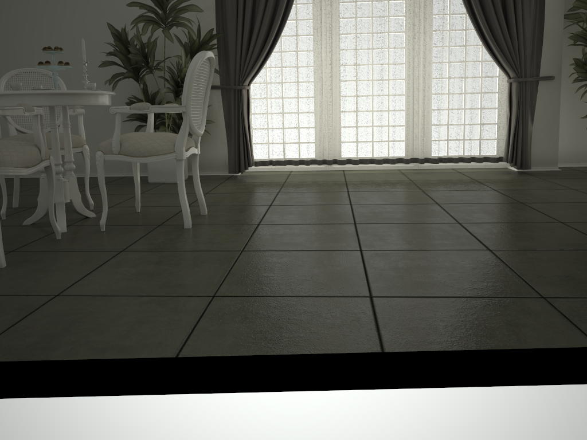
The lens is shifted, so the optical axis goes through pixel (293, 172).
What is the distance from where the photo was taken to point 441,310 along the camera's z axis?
1724 mm

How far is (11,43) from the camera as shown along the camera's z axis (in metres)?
5.56

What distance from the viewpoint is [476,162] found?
18.4ft

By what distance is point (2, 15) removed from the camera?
5.53m

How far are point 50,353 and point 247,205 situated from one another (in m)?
2.30

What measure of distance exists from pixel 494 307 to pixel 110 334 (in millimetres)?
1278

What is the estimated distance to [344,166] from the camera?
571 cm

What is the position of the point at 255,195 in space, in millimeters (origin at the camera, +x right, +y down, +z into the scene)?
(-310, 189, 4175)

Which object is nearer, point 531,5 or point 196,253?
point 196,253

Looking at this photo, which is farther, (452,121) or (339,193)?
(452,121)

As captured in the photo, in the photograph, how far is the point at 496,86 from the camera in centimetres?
517

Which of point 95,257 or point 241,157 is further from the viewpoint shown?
point 241,157

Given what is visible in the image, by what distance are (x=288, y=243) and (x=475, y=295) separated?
3.43ft

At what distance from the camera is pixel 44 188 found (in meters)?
3.19

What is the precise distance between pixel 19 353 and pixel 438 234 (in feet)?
6.73

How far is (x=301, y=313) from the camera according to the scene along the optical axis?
173 centimetres

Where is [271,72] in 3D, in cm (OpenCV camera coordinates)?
(-23, -105, 531)

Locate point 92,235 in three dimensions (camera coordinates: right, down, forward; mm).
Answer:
(-1156, 365, 2903)

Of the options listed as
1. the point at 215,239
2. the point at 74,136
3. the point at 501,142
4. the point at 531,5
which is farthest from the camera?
the point at 501,142

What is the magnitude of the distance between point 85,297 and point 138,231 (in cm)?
107

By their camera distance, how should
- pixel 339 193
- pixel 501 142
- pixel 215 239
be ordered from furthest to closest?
pixel 501 142, pixel 339 193, pixel 215 239

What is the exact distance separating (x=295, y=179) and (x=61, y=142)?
89.8 inches

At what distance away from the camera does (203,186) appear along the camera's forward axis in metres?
4.73
